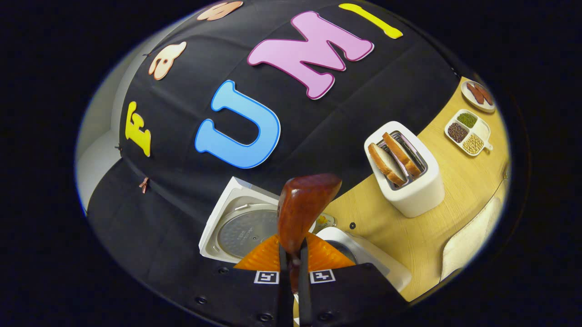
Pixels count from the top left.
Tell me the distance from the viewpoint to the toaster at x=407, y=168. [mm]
197mm or so.
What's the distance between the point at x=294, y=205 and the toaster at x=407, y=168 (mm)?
Somewhere around 237mm.
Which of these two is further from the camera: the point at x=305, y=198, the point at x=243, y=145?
It would be the point at x=243, y=145.
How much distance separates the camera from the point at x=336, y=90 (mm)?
It's about 378mm away.
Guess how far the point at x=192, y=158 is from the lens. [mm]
Roughly 511mm from the viewpoint.
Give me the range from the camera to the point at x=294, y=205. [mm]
It's about 73mm away.
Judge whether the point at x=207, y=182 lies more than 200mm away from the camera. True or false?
true
